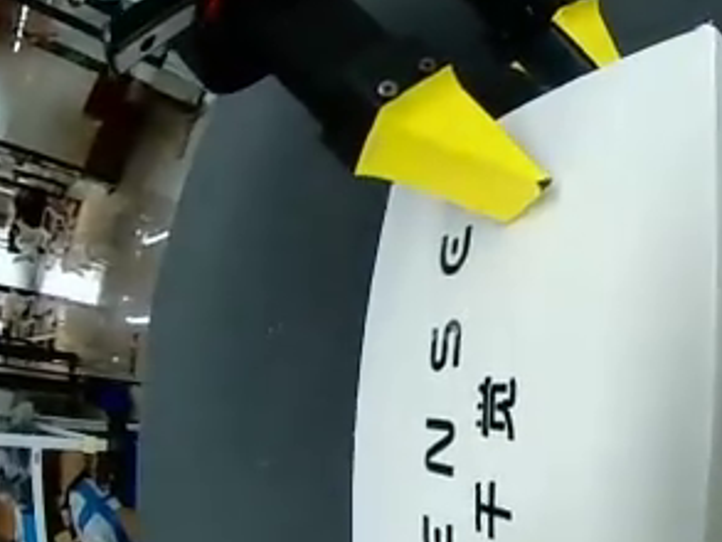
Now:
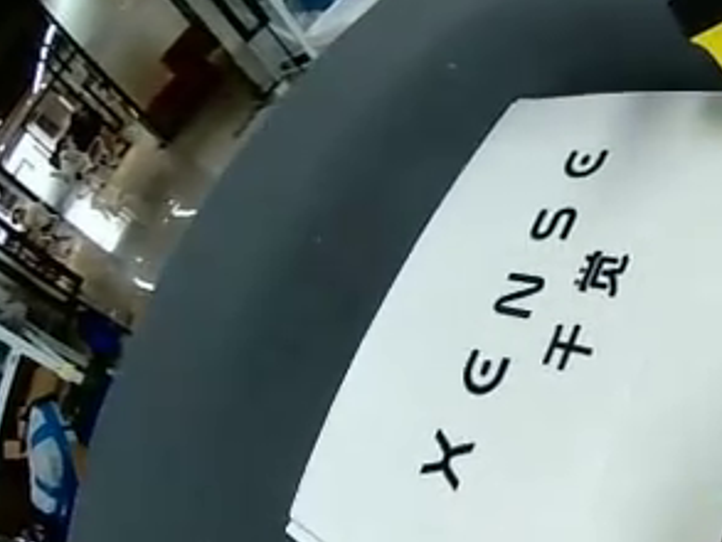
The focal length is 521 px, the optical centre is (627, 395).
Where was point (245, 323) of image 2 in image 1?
[234, 426]
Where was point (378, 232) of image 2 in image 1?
[325, 312]
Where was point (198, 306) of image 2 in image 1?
[185, 407]
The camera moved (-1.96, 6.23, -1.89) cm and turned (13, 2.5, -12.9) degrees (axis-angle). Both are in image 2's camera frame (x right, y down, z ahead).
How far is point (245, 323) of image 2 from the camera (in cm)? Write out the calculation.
Same point in image 1: (234, 426)
Lens distortion: too large to triangulate
Estimated depth ≈ 25.5 cm
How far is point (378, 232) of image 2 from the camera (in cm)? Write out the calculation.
Same point in image 1: (325, 312)
Lens distortion: too large to triangulate
Estimated depth ≈ 24.4 cm
